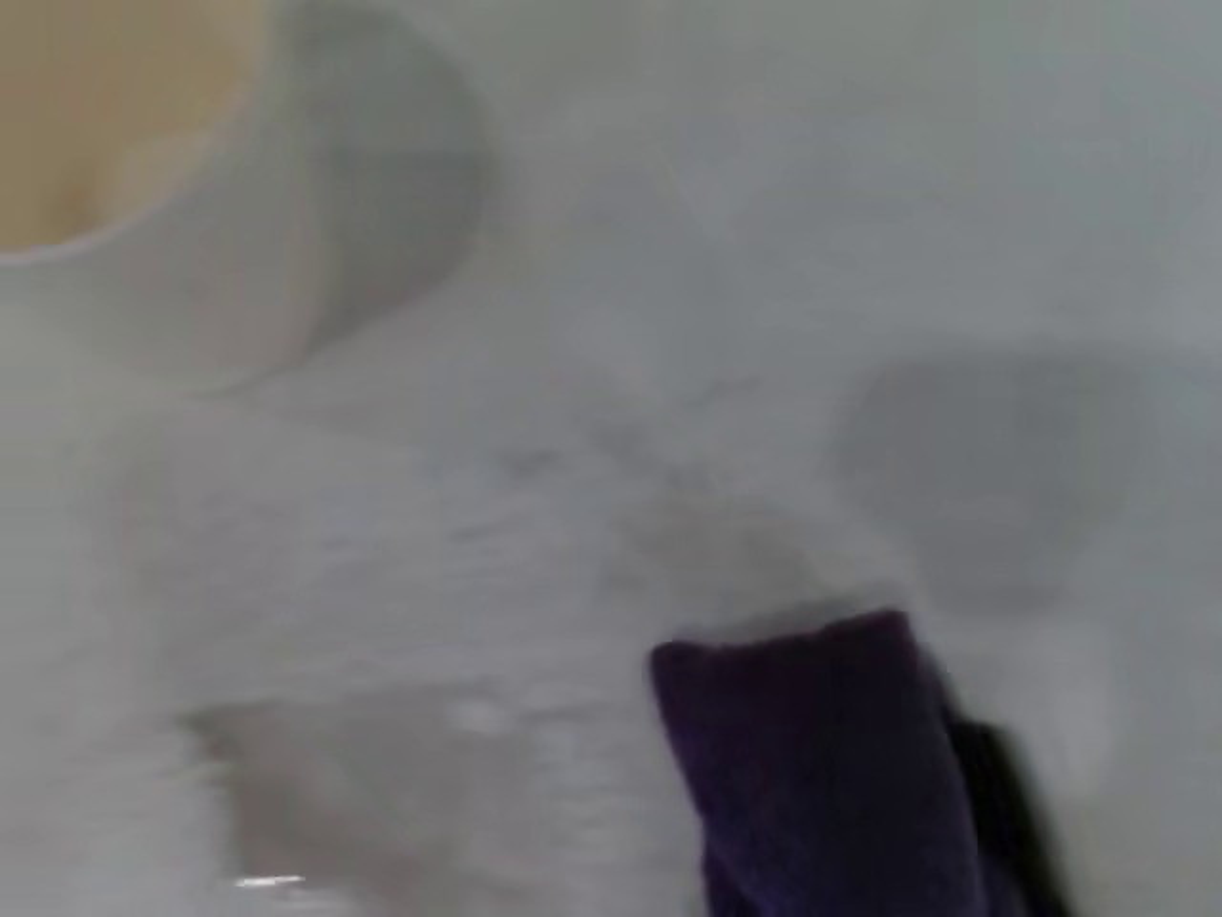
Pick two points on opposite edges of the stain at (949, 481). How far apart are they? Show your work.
True span ≈ 5.8 cm
Edges: (839, 481), (1127, 481)
Span in the image = 1127 - 839 = 288 px
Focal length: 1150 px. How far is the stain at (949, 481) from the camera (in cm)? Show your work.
Depth = focal length · true span / span in the image = 1150 · 5.8 / 288 = 23.2 cm
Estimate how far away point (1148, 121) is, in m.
0.24
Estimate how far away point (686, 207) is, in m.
0.24
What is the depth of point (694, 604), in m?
0.23
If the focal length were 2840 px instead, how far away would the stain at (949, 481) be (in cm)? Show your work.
Depth = focal length · true span / span in the image = 2840 · 5.8 / 288 = 57.2 cm
